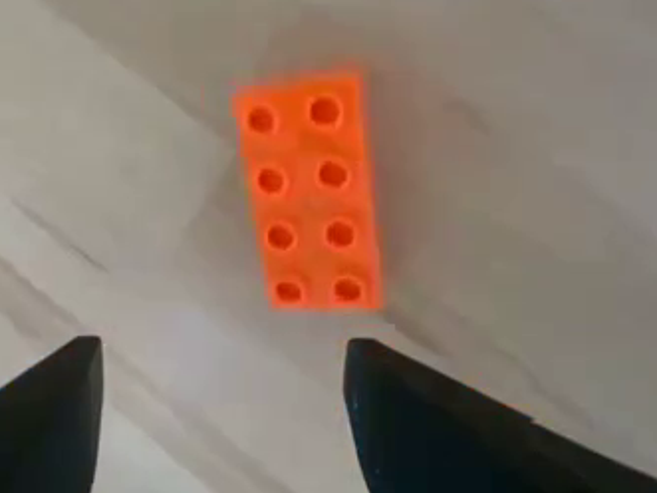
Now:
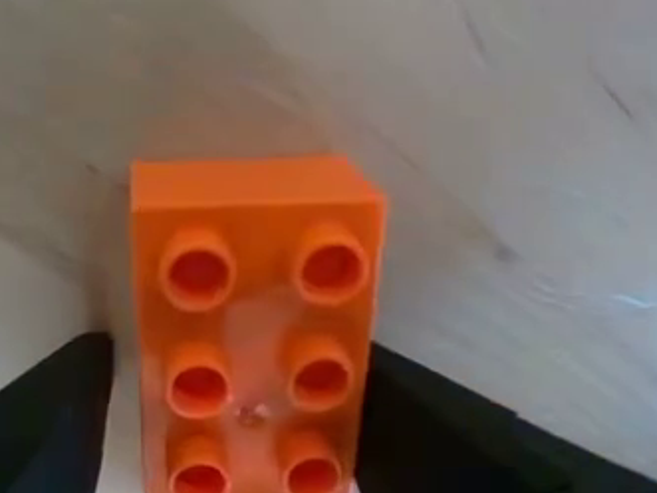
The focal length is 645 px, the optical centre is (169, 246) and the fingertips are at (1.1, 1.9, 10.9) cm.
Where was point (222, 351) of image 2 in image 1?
[278, 160]
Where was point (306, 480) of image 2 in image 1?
[336, 236]
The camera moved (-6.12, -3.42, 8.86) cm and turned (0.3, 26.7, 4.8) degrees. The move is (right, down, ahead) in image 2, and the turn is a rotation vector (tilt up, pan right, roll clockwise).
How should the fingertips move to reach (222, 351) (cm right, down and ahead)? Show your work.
Match in image 1: (278, 160)
Lens distortion: small
With the camera's turn undone = (278, 160) rotated by (-0.3, -26.7, -4.8) degrees = (-37, 165)
Shift in x = -37 − 222 = -259 px
Pixels from centre = -37 − 169 = -206 px
Depth = (focal length × move right − pixels from centre × move ahead) ÷ shift = (645 × (-6.12) − (-206) × 8.86) ÷ (-259) = (-3947.4 − (-1825.16)) ÷ (-259) = -2122.24 ÷ (-259) = 8.2 cm
Right of the camera = (x − centre x) × depth ÷ focal length = (222 − 169) × 8.2 ÷ 645 = 0.7 cm
Down from the camera = (y − centre y) × depth ÷ focal length = (351 − 246) × 8.2 ÷ 645 = 1.3 cm
From the fingertips = (right, down, depth) − fingertips = (0.7, 1.3, 8.2) − (1.1, 1.9, 10.9) = (-0.4, -0.6, -2.7) cm
Between the fingers? maybe
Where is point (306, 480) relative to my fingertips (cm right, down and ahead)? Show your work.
Match in image 1: (336, 236)
Lens distortion: small
With the camera's turn undone = (336, 236) rotated by (-0.3, -26.7, -4.8) degrees = (29, 238)
Shift in x = 29 − 306 = -277 px
Pixels from centre = 29 − 169 = -140 px
Depth = (focal length × move right − pixels from centre × move ahead) ÷ shift = (645 × (-6.12) − (-140) × 8.86) ÷ (-277) = (-3947.4 − (-1240.4)) ÷ (-277) = -2707 ÷ (-277) = 9.8 cm
Right of the camera = (x − centre x) × depth ÷ focal length = (306 − 169) × 9.8 ÷ 645 = 2.1 cm
Down from the camera = (y − centre y) × depth ÷ focal length = (480 − 246) × 9.8 ÷ 645 = 3.6 cm
From the fingertips = (right, down, depth) − fingertips = (2.1, 3.6, 9.8) − (1.1, 1.9, 10.9) = (1.0, 1.7, -1.1) cm
Between the fingers? maybe
